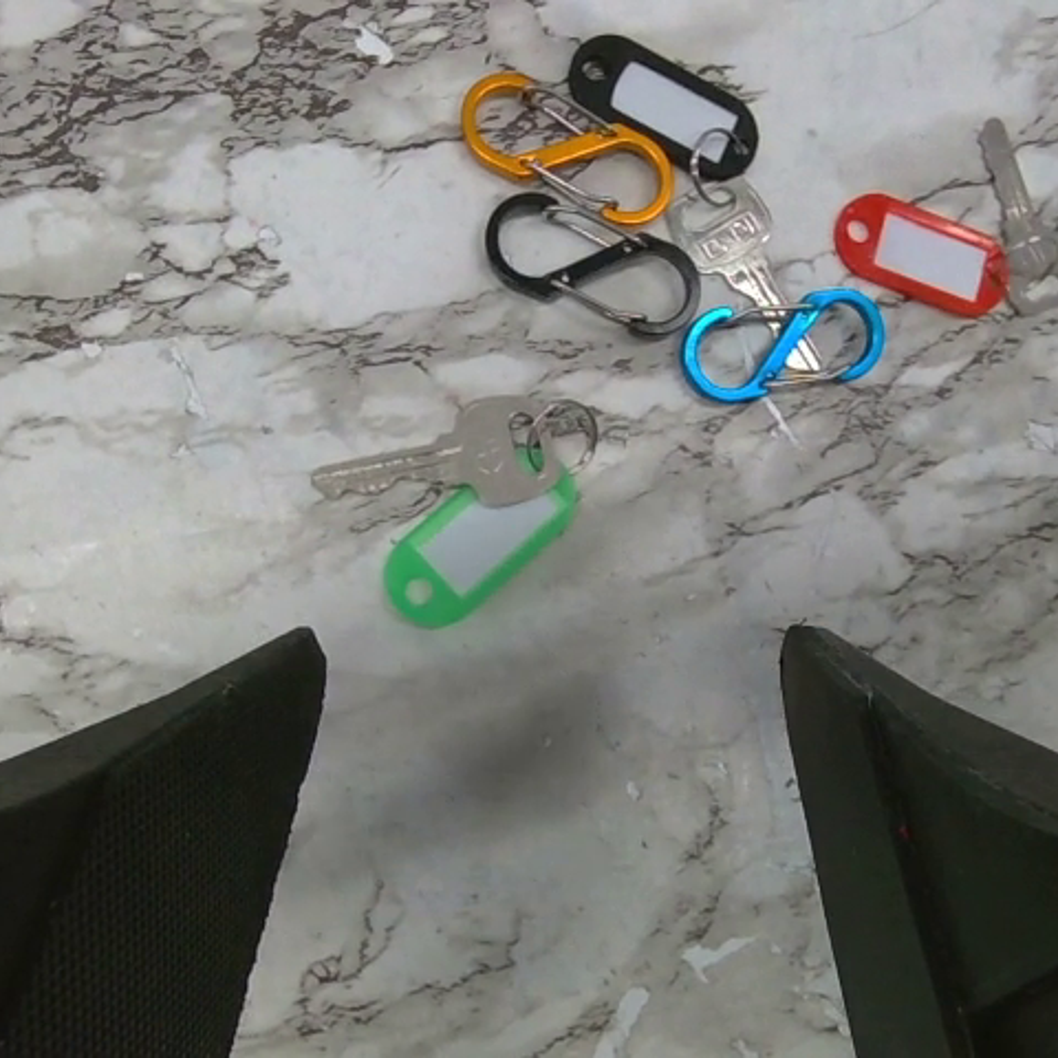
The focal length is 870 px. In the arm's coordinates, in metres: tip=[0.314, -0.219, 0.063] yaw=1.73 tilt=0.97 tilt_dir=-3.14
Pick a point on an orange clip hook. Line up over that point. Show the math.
Orange clip hook: pixel (565, 146)
Where the gripper would land: (512, 639)
Error right in the picture ≈ 0.011 m
Error up in the picture ≈ 0.113 m
Picture right, in the arm's axes = (cos(yaw), sin(yaw)) = (cos(1.73), sin(1.73)) = (-0.159, 0.987)
Picture up, in the arm's axes = (-sin(yaw), cos(yaw)) = (-0.987, -0.159)
Move = error right * picture right + error up * picture up = 0.011 * (-0.159, 0.987) + 0.113 * (-0.987, -0.159) = (-0.113, -0.007) m
Target = tip + move = (0.314, -0.219) + (-0.113, -0.007) = (0.201, -0.226) m
Length of the move = sqrt((-0.113)^2 + (-0.007)^2) = 0.113 m
Lined up already (within 0.02 m)? 0.113 >= 0.02, so no
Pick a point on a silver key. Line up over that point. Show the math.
Silver key: pixel (411, 461)
Where the gripper would land: (512, 639)
Error right in the picture ≈ -0.023 m
Error up in the picture ≈ 0.039 m
Picture right, in the arm's axes = (cos(yaw), sin(yaw)) = (cos(1.73), sin(1.73)) = (-0.159, 0.987)
Picture up, in the arm's axes = (-sin(yaw), cos(yaw)) = (-0.987, -0.159)
Move = error right * picture right + error up * picture up = -0.023 * (-0.159, 0.987) + 0.039 * (-0.987, -0.159) = (-0.035, -0.029) m
Target = tip + move = (0.314, -0.219) + (-0.035, -0.029) = (0.279, -0.248) m
Length of the move = sqrt((-0.035)^2 + (-0.029)^2) = 0.045 m
Lined up already (within 0.02 m)? 0.045 >= 0.02, so no
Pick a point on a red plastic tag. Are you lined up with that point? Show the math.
Red plastic tag: pixel (922, 250)
Where the gripper would land: (512, 639)
Error right in the picture ≈ 0.105 m
Error up in the picture ≈ 0.098 m
Picture right, in the arm's axes = (cos(yaw), sin(yaw)) = (cos(1.73), sin(1.73)) = (-0.159, 0.987)
Picture up, in the arm's axes = (-sin(yaw), cos(yaw)) = (-0.987, -0.159)
Move = error right * picture right + error up * picture up = 0.105 * (-0.159, 0.987) + 0.098 * (-0.987, -0.159) = (-0.113, 0.088) m
Target = tip + move = (0.314, -0.219) + (-0.113, 0.088) = (0.201, -0.131) m
Length of the move = sqrt((-0.113)^2 + 0.088^2) = 0.143 m
Lined up (within 0.02 m)? 0.143 >= 0.02, so no
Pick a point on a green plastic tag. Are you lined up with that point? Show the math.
Green plastic tag: pixel (477, 552)
Where the gripper would land: (512, 639)
Error right in the picture ≈ -0.008 m
Error up in the picture ≈ 0.020 m
Picture right, in the arm's axes = (cos(yaw), sin(yaw)) = (cos(1.73), sin(1.73)) = (-0.159, 0.987)
Picture up, in the arm's axes = (-sin(yaw), cos(yaw)) = (-0.987, -0.159)
Move = error right * picture right + error up * picture up = -0.008 * (-0.159, 0.987) + 0.020 * (-0.987, -0.159) = (-0.018, -0.011) m
Target = tip + move = (0.314, -0.219) + (-0.018, -0.011) = (0.296, -0.230) m
Length of the move = sqrt((-0.018)^2 + (-0.011)^2) = 0.021 m
Lined up (within 0.02 m)? 0.021 >= 0.02, so no
